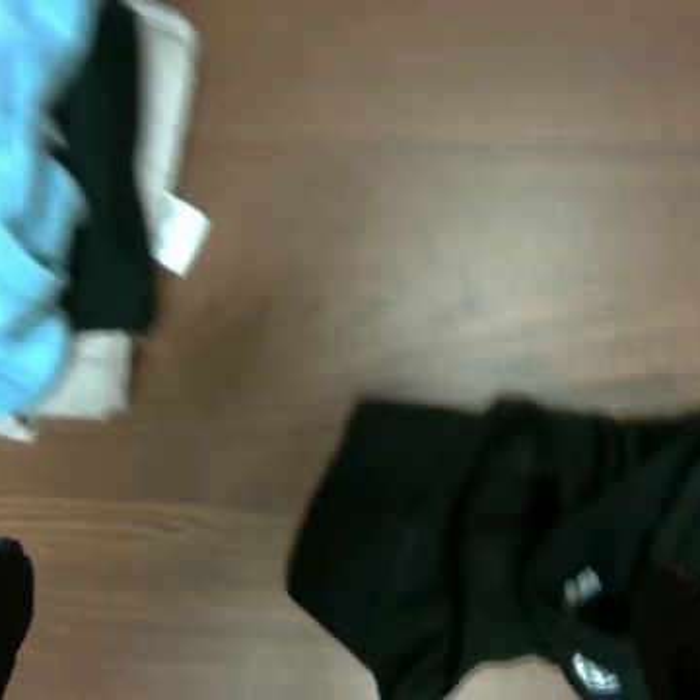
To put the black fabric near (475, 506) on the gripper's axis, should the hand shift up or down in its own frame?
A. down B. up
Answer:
A
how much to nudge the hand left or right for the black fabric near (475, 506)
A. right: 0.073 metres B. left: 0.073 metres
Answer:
A
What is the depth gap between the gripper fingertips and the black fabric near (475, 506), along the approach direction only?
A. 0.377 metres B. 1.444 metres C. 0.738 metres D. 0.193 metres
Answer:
D
